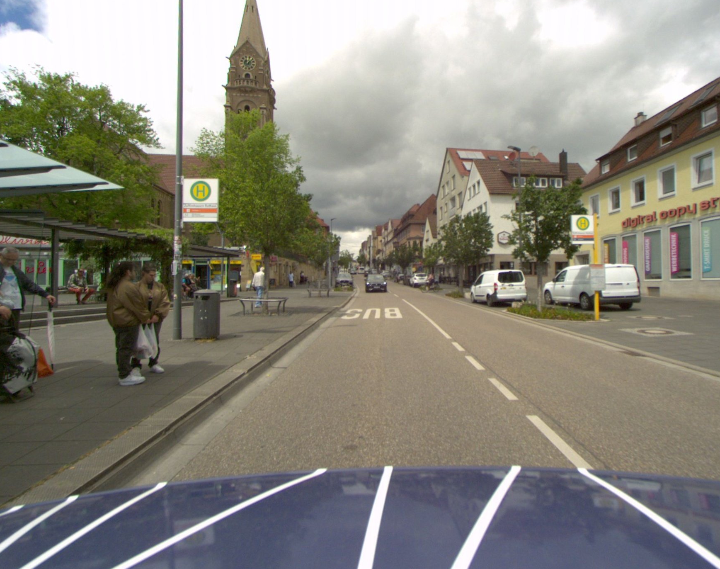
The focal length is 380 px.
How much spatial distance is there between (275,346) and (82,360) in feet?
10.8

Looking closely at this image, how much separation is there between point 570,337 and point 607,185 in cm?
1887

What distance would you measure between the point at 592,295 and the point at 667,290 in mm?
8514

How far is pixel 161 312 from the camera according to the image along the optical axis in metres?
5.56

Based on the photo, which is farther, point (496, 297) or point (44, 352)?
point (496, 297)

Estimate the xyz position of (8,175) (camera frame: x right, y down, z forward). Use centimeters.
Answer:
(-331, -104, 386)

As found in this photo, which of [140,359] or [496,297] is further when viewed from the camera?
[496,297]

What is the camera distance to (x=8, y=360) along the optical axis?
4.30m

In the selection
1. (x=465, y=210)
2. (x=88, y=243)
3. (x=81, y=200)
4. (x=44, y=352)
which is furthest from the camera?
(x=465, y=210)

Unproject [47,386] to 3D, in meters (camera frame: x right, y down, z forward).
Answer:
(-4.14, 1.36, 5.44)

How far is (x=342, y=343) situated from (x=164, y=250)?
10.1 meters

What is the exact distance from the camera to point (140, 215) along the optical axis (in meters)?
35.1

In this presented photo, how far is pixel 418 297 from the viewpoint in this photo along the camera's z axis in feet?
80.8

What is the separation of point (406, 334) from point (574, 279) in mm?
9097

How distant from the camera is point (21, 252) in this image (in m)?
30.4

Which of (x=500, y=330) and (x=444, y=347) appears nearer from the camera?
(x=444, y=347)

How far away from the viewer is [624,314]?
12.8 m

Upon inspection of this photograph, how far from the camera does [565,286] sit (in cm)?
1549

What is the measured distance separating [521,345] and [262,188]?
30.5 feet

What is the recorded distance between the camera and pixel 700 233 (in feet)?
53.5

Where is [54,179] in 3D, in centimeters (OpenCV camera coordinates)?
(-304, -106, 406)

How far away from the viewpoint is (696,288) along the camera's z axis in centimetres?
1649

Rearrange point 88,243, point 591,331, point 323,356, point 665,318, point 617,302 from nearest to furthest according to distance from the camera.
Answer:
point 323,356, point 591,331, point 665,318, point 617,302, point 88,243
